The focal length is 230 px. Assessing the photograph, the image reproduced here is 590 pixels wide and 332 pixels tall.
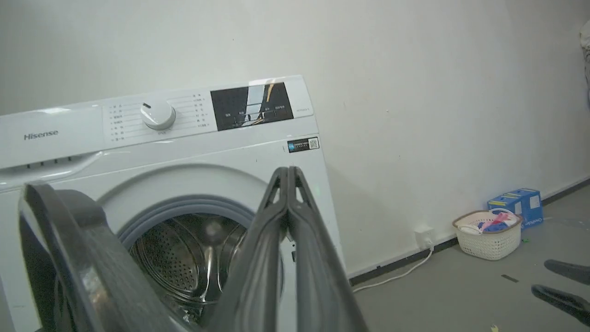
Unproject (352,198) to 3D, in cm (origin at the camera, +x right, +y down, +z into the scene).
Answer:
(28.6, 18.4, 106.5)

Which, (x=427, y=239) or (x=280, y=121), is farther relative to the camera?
(x=427, y=239)

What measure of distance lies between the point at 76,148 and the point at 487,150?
1732 mm

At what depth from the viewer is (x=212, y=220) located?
778 millimetres

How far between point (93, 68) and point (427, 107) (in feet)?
4.932

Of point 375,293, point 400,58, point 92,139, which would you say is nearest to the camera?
point 92,139

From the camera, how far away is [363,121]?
1.079 m

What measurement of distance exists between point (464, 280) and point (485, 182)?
0.623m

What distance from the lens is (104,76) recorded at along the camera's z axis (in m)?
0.835

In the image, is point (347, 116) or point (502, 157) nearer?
point (347, 116)

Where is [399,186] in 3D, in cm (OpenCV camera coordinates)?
(53.9, 13.0, 112.2)

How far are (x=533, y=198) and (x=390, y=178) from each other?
0.876 metres

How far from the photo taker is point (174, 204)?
16.33 inches

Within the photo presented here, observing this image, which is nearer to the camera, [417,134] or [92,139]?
[92,139]

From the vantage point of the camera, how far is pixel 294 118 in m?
0.466

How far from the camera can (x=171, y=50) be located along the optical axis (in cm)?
89.2

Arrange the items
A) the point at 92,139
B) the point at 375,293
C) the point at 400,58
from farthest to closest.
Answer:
the point at 400,58
the point at 375,293
the point at 92,139

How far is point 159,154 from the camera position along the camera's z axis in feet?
1.327

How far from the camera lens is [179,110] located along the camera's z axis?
1.389ft

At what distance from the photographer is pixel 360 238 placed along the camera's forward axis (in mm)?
1072

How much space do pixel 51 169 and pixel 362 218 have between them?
1060 mm

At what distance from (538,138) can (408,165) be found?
3.374 feet

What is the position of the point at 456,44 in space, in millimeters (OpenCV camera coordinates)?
(908, -643, 1206)
